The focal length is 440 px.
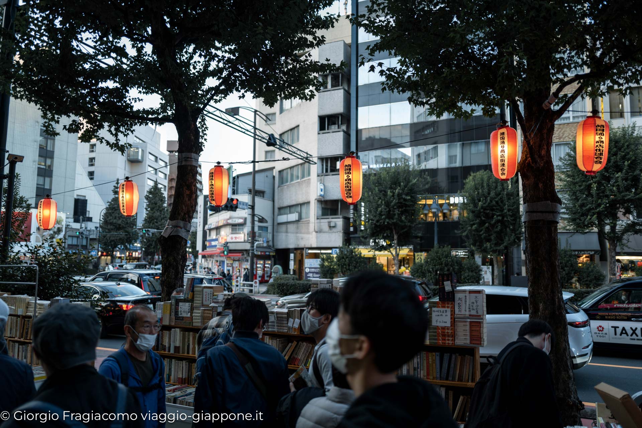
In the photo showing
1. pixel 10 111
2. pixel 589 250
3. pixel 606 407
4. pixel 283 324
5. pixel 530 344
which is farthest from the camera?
pixel 10 111

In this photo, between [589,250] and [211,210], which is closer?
[589,250]

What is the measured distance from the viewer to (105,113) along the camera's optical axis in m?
9.06

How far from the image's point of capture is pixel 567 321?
839cm

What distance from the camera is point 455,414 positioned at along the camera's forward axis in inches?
217

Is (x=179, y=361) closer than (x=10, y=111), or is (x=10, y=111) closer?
(x=179, y=361)

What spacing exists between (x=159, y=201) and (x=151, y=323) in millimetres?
55375

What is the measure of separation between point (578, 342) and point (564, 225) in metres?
19.3

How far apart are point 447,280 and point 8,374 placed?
4444 mm

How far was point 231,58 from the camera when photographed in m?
8.72

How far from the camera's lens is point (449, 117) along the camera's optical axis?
30.2 m

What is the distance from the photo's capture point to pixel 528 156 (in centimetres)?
666

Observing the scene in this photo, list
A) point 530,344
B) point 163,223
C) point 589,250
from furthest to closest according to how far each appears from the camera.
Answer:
point 163,223
point 589,250
point 530,344

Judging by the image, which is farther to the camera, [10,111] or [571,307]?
[10,111]

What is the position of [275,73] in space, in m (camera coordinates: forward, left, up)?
(9.16, 0.95, 2.95)

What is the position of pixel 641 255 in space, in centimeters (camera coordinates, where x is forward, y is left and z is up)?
(2488, -1829, -238)

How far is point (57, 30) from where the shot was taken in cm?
838

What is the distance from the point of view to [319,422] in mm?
2109

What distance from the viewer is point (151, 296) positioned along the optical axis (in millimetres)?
12875

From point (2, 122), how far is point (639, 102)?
2905 cm

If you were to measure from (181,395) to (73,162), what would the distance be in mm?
55680

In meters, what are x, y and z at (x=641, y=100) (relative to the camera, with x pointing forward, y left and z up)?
(24.00, -17.65, 6.25)

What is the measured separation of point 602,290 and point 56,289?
1311cm
